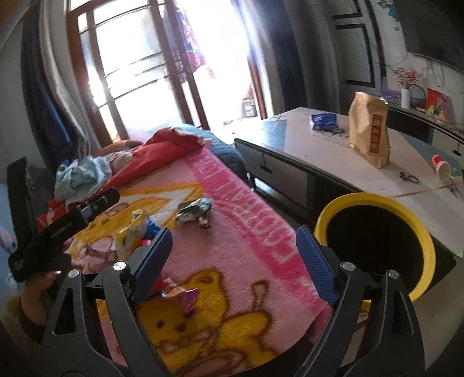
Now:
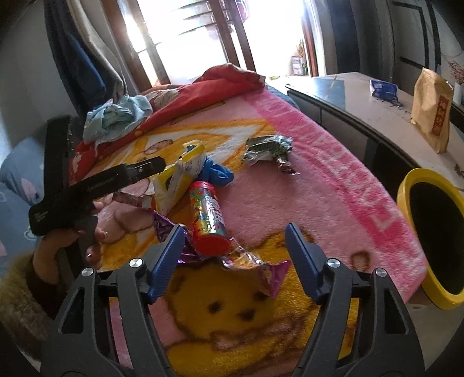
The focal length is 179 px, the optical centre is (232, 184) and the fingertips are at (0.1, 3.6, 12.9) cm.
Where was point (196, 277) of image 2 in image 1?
[147, 305]
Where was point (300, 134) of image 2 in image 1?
[222, 193]
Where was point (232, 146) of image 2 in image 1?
[171, 209]
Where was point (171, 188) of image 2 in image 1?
[127, 245]
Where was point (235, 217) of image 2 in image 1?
[170, 264]
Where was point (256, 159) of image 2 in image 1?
[183, 220]
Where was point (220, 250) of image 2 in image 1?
[161, 286]
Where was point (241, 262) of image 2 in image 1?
[174, 293]
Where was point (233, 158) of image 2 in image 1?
[170, 219]
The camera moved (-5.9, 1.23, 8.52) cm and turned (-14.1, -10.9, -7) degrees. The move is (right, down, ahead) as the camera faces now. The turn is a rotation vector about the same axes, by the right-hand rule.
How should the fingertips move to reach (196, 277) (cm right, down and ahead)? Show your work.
Same point in image 1: (147, 305)
Lens distortion: too large to triangulate
Depth by eye ≈ 15.9 cm
Right of the camera ≈ -3.5 cm
Down from the camera ≈ 9.2 cm
Offset = (right, down, depth) − fingertips = (-3.5, 9.2, 15.9) − (0.1, 3.6, 12.9) = (-3.6, 5.6, 3.0) cm
Between the fingers? no
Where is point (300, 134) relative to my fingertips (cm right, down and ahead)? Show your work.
Same point in image 1: (222, 193)
Lens distortion: too large to triangulate
Depth by eye ≈ 27.5 cm
Right of the camera ≈ 11.4 cm
Down from the camera ≈ -8.3 cm
Offset = (right, down, depth) − fingertips = (11.4, -8.3, 27.5) − (0.1, 3.6, 12.9) = (11.3, -11.9, 14.6) cm
Between the fingers? no
